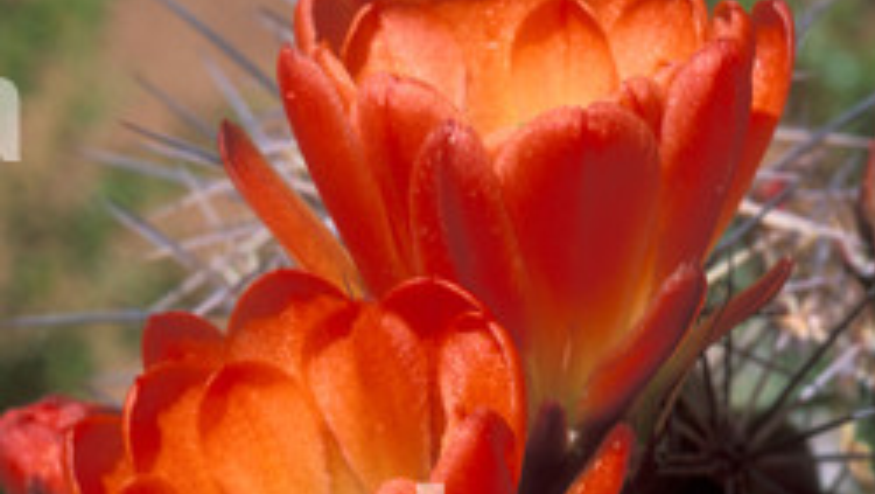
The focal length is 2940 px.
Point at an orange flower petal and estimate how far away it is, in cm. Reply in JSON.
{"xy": [582, 225], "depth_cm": 22.6}
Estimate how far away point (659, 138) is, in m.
0.226
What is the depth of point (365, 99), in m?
0.227
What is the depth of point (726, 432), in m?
0.291
